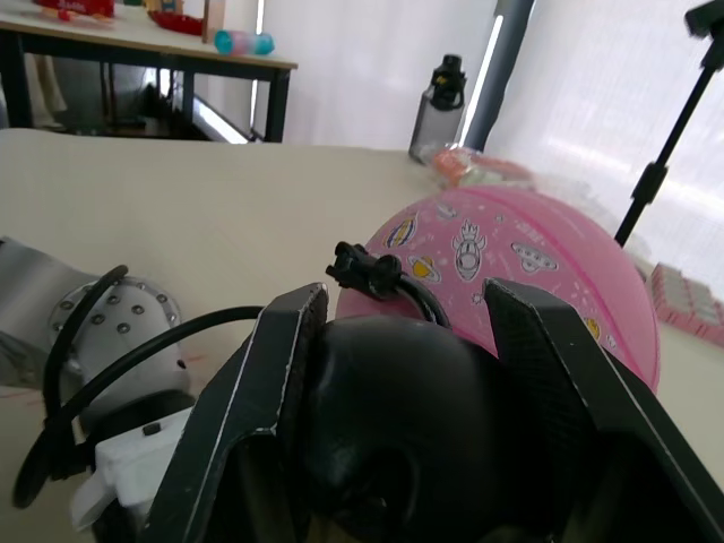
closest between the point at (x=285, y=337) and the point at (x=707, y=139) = point at (x=285, y=337)
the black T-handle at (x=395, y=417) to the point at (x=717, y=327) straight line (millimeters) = 599
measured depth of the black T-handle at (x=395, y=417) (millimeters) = 64
